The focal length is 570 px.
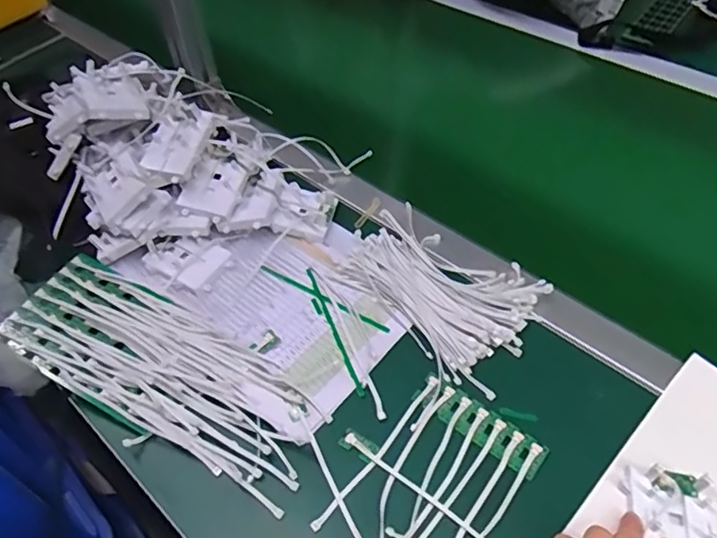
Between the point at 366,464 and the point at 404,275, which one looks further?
the point at 404,275

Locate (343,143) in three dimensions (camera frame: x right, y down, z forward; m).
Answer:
(-0.029, -0.233, 1.056)

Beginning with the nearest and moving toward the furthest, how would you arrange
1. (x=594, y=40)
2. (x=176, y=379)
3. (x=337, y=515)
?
(x=337, y=515)
(x=176, y=379)
(x=594, y=40)

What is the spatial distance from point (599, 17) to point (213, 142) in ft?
1.907

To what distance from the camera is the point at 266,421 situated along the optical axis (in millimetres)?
473

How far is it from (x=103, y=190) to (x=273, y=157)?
0.631 ft

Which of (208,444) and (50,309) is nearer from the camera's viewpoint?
(208,444)

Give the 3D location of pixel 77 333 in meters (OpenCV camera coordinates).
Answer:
(-0.261, 0.060, 0.511)

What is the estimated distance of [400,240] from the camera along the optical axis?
0.590 metres

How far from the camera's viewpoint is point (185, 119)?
0.592 meters

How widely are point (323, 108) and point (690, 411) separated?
73.6 cm

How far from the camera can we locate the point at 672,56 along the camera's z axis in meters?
0.788

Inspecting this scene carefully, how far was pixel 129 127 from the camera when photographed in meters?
0.601

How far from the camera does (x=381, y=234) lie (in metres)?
0.581

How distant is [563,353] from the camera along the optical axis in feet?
1.723

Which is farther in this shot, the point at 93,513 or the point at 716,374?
the point at 93,513

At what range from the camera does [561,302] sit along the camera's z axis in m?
0.569

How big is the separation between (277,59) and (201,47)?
0.290m

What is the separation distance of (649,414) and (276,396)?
31.2 cm

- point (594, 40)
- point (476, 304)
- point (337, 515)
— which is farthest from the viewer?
point (594, 40)

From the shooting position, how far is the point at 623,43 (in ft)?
2.687

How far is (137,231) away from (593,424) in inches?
17.91

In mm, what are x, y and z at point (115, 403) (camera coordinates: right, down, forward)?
(-210, 116, 478)
